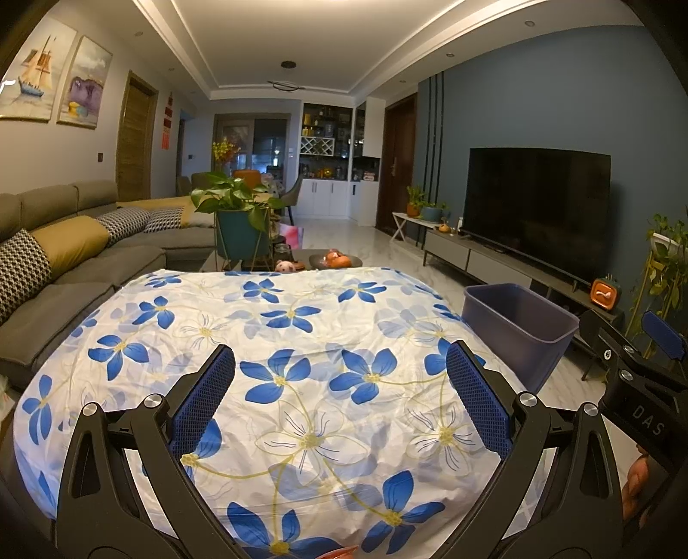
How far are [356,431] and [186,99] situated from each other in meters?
5.34

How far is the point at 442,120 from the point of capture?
8.691ft

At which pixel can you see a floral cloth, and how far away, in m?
(275, 379), 0.294 m

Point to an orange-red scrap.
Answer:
(340, 553)

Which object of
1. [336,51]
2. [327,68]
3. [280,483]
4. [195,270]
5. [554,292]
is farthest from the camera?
[327,68]

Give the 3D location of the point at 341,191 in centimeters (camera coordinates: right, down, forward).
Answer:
(-1.2, -164.0, 502.6)

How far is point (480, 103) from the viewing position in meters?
1.99

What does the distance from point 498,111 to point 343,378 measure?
2.67 m

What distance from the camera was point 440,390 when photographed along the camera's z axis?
269 mm

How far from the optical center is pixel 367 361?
32.6 cm

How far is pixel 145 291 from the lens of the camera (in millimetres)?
420

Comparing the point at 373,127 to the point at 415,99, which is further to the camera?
the point at 373,127

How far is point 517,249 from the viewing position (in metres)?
1.71

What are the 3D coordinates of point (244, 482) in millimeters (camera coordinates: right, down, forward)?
(-89, 190, 171)

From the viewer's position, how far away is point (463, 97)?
86.28 inches

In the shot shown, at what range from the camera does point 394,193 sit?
4.09 metres

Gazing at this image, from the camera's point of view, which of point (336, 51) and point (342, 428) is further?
point (336, 51)

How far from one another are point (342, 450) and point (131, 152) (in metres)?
3.56

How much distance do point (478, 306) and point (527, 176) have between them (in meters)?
1.75
